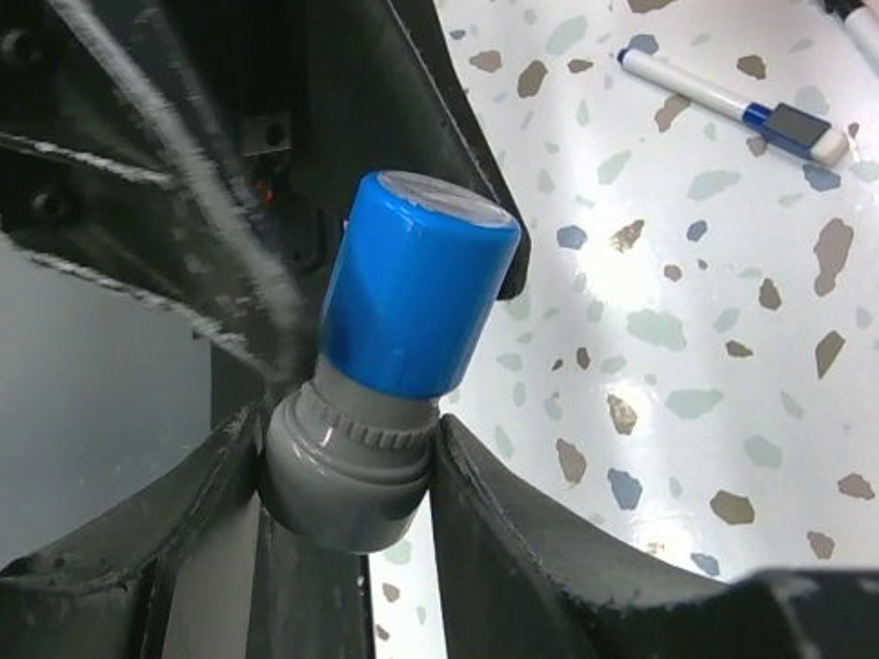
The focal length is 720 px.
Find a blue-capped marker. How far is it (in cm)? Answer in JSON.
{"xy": [788, 128], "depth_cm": 28.7}
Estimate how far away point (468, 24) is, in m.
0.416
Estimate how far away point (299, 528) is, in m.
0.129
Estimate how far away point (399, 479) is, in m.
0.124
